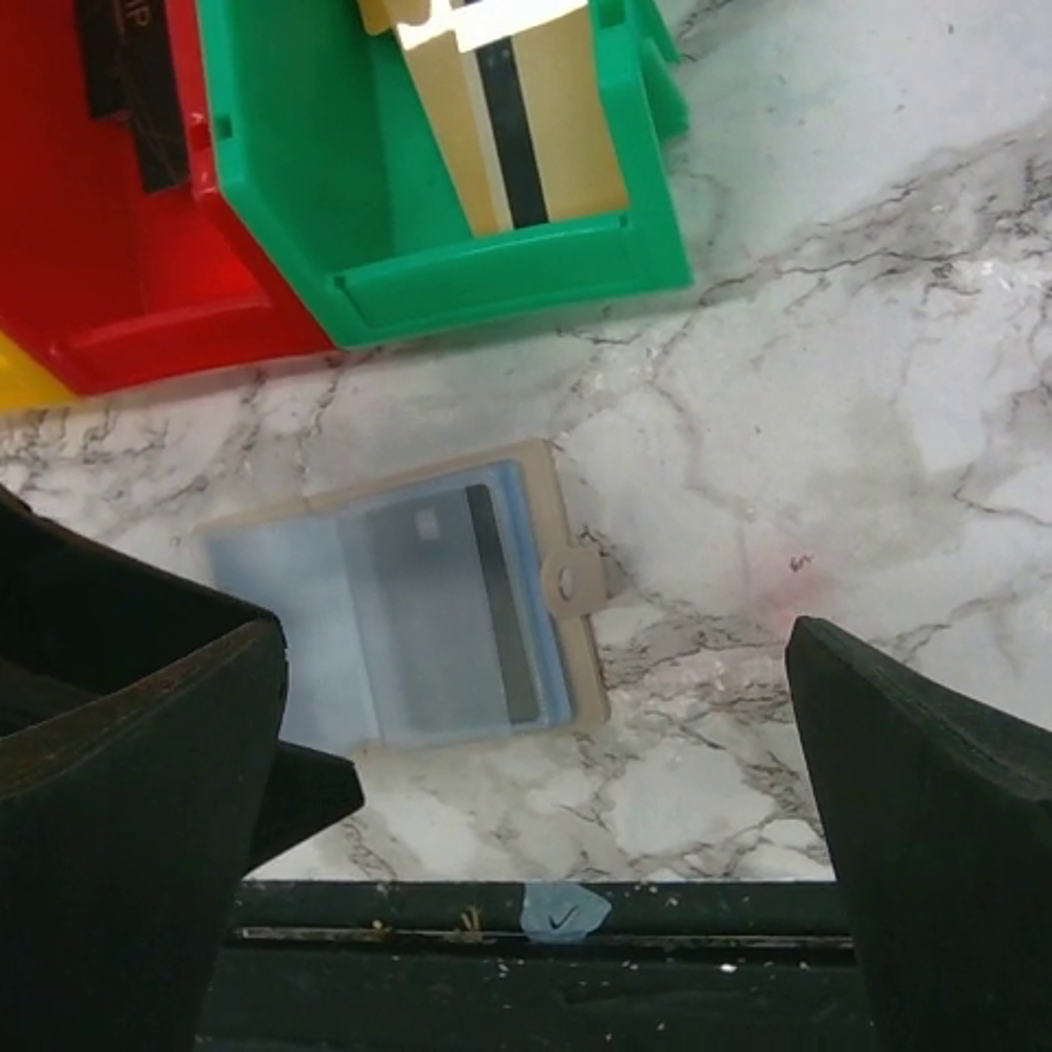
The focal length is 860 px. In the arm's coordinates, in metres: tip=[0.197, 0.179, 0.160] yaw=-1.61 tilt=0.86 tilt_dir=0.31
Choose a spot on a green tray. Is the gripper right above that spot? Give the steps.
Green tray: pixel (332, 169)
Where the gripper would land: (716, 557)
Gap right in the image ≈ -0.113 m
Gap up in the image ≈ 0.126 m
Image right, in the arm's axes = (cos(yaw), sin(yaw)) = (cos(-1.61), sin(-1.61)) = (-0.039, -0.999)
Image up, in the arm's axes = (-sin(yaw), cos(yaw)) = (0.999, -0.039)
Move = gap right * image right + gap up * image up = -0.113 * (-0.039, -0.999) + 0.126 * (0.999, -0.039) = (0.130, 0.108) m
New position = tip + move = (0.197, 0.179) + (0.130, 0.108) = (0.327, 0.287) m
Distance to move = sqrt(0.130^2 + 0.108^2) = 0.169 m
Lined up (within 0.02 m)? 0.169 >= 0.02, so no
